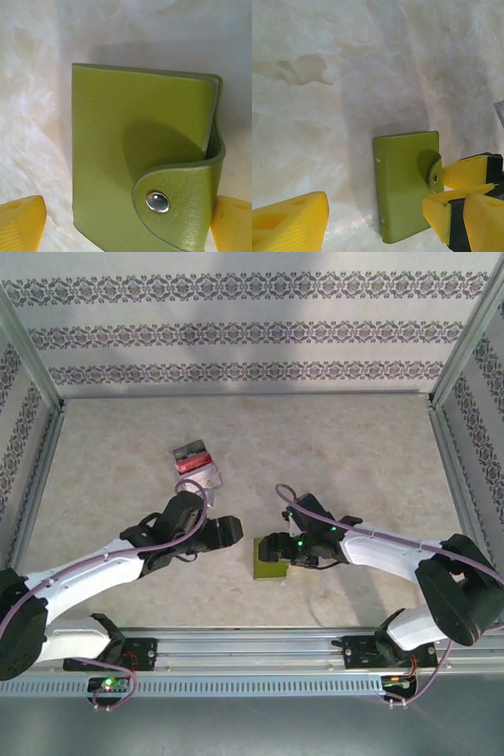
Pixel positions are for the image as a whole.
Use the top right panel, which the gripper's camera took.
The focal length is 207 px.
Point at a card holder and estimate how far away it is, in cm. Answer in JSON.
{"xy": [403, 178], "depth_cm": 20.8}
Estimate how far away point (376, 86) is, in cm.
21.8
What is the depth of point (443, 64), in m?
0.290
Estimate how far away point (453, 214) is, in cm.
14.7
